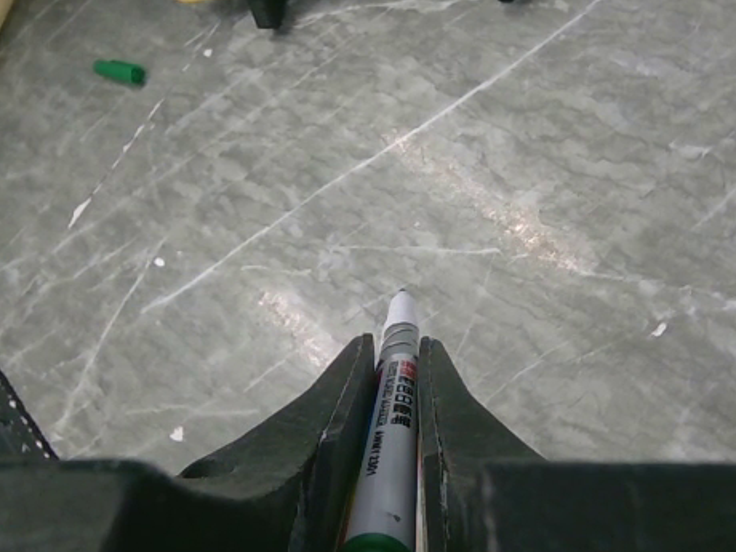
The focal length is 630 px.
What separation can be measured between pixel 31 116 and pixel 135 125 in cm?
11.0

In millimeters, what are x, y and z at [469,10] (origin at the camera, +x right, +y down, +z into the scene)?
(56, -147, 343)

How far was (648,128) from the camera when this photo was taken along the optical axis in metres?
0.286

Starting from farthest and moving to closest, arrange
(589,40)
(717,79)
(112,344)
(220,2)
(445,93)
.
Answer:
(220,2), (112,344), (445,93), (589,40), (717,79)

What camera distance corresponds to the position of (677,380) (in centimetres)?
25.8

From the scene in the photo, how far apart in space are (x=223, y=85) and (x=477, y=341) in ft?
0.783

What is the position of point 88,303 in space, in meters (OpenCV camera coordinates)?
(-0.180, 0.018, 0.420)

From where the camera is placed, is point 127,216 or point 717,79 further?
point 127,216

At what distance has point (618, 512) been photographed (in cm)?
3.2

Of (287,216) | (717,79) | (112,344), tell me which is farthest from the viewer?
(112,344)

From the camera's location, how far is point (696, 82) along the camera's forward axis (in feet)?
0.921

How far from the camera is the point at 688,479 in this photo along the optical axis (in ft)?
0.108

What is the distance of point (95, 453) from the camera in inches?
15.34

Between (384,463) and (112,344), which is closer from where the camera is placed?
(384,463)

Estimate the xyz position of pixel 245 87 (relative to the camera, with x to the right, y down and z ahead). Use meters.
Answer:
(-0.076, -0.119, 0.402)

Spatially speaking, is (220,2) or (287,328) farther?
(220,2)

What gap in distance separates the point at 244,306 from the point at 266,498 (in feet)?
1.026

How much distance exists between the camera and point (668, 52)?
290 mm

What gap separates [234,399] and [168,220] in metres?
0.126

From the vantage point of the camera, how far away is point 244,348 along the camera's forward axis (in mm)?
359

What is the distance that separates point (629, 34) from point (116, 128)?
0.336m

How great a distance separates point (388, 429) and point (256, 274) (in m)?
0.264

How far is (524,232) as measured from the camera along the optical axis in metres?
0.302
